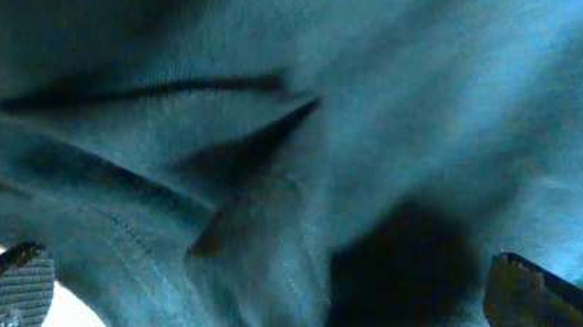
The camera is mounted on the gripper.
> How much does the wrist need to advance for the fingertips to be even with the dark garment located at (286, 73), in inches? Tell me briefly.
1.4 in in the pointing direction.
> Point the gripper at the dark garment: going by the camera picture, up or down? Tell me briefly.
Looks like up.
